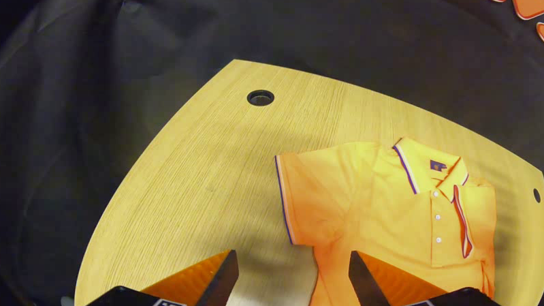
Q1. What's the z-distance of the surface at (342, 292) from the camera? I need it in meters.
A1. 0.209 meters.

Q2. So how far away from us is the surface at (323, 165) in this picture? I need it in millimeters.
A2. 341 millimeters.

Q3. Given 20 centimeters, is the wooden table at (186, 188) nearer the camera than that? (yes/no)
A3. No.

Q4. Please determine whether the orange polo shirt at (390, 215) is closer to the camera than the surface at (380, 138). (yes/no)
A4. Yes.

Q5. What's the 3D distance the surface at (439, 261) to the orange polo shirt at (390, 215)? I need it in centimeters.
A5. 13.3 centimeters.

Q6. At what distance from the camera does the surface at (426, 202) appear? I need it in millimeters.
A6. 305 millimeters.

